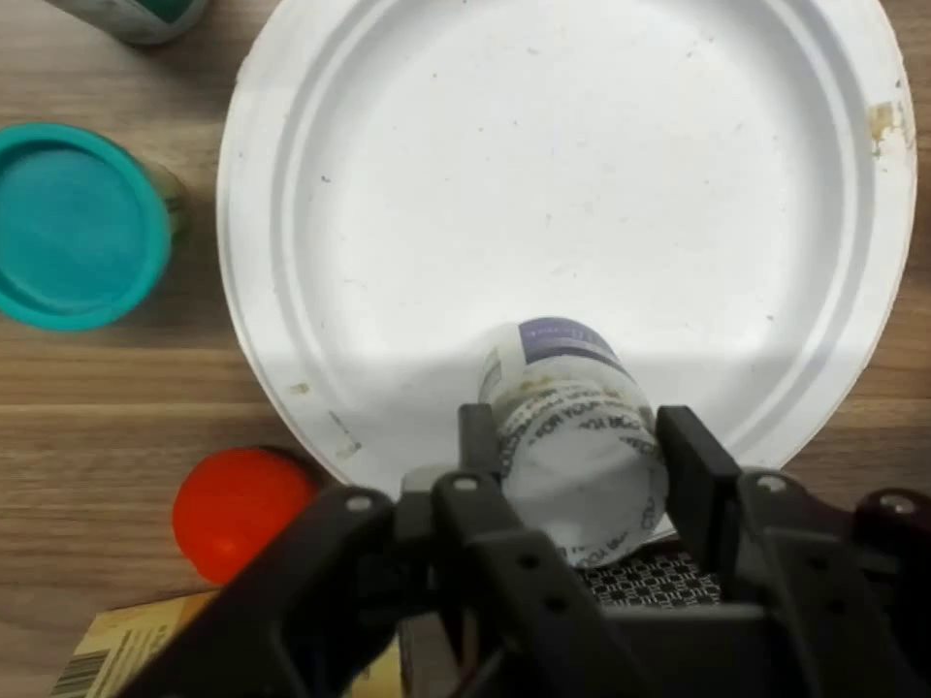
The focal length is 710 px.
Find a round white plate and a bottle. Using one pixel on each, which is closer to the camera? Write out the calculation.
Round white plate: pixel (615, 163), depth ≈ 23.4 cm
Bottle: pixel (585, 478), depth ≈ 15.7 cm
Comparison: 15.7 < 23.4
Closer: bottle
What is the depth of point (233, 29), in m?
0.22
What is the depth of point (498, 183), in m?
0.23
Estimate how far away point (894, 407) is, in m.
0.27
